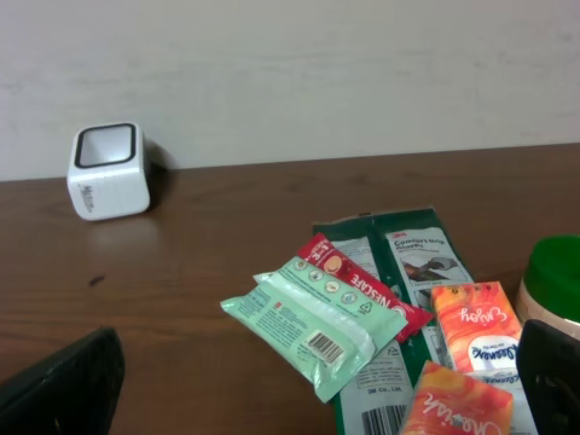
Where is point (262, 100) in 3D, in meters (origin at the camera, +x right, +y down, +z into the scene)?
(-0.039, -0.171, 0.576)

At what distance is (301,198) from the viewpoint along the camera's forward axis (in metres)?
0.516

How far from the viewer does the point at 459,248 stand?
39.5 centimetres

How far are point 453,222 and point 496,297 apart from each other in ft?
0.567

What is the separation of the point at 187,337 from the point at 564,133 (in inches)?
24.84

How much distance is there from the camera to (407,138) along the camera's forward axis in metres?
0.602

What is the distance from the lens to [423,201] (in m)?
0.484

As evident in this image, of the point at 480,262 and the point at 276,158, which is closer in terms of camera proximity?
the point at 480,262

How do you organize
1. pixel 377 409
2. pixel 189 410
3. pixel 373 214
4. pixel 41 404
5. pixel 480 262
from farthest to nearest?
1. pixel 373 214
2. pixel 480 262
3. pixel 189 410
4. pixel 377 409
5. pixel 41 404

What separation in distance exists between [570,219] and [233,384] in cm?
40.4

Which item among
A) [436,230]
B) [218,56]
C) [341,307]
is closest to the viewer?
[341,307]

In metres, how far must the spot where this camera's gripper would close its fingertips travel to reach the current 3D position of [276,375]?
0.210

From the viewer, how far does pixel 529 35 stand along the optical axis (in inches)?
20.64

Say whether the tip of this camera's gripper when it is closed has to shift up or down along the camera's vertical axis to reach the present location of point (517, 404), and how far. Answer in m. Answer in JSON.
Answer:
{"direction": "down", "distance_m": 0.080}

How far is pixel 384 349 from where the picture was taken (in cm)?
27.8

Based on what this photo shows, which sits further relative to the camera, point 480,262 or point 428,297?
point 480,262

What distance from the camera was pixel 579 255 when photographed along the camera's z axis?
0.251 meters

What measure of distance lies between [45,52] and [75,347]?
599 millimetres

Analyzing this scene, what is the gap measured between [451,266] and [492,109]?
34.9 cm

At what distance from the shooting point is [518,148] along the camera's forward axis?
603mm

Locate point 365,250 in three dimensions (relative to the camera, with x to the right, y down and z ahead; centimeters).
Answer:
(7.6, 3.3, 38.6)

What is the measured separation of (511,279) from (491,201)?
0.497ft

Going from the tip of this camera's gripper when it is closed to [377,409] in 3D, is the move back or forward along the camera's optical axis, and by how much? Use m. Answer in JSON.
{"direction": "forward", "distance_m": 0.149}

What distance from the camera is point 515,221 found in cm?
42.8

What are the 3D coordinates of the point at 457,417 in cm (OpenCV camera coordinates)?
(9.1, 10.8, 20.6)

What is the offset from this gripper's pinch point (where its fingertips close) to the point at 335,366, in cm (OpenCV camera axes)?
(2.6, 6.7, 17.0)

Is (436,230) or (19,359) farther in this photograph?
(436,230)
